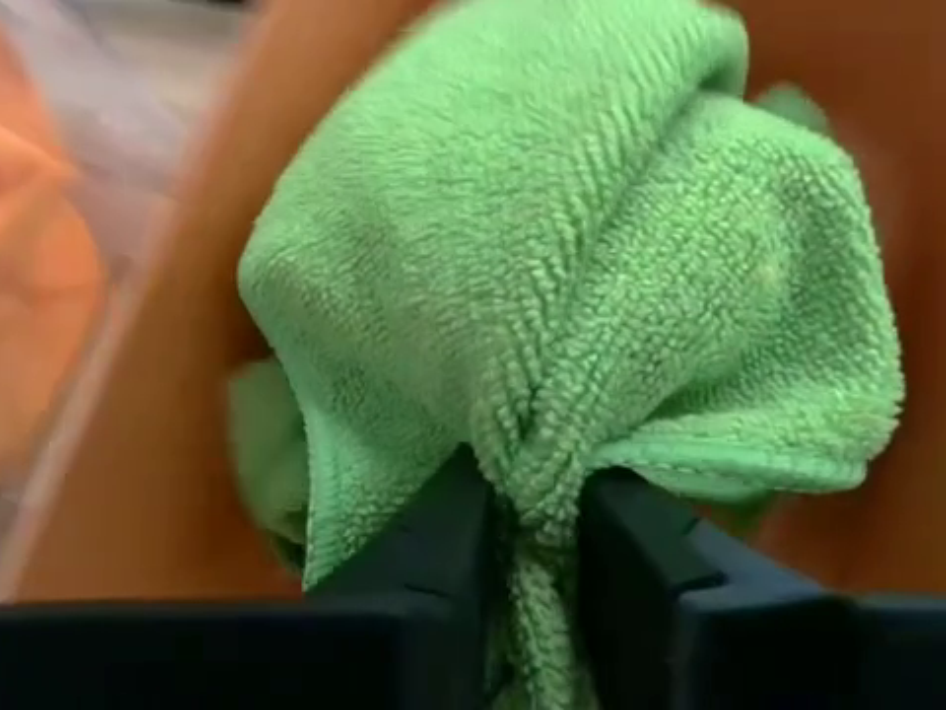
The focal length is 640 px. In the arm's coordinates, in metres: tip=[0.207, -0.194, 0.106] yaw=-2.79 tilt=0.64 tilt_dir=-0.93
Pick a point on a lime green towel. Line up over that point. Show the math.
Lime green towel: at (578, 296)
Going straight down, the gripper lands at: (535, 465)
Gap right in the picture ≈ 0.009 m
Gap up in the picture ≈ 0.021 m
Picture right, in the arm's axes = (cos(yaw), sin(yaw)) = (cos(-2.79), sin(-2.79)) = (-0.939, -0.344)
Picture up, in the arm's axes = (-sin(yaw), cos(yaw)) = (0.344, -0.939)
Move = gap right × picture right + gap up × picture up = 0.009 × (-0.939, -0.344) + 0.021 × (0.344, -0.939) = (-0.001, -0.023) m
New position = tip + move = (0.207, -0.194) + (-0.001, -0.023) = (0.206, -0.217) m
Length of the move = √((-0.001)² + (-0.023)²) = 0.023 m
Lined up to begin with (within 0.02 m)? 0.023 ≥ 0.02, so no
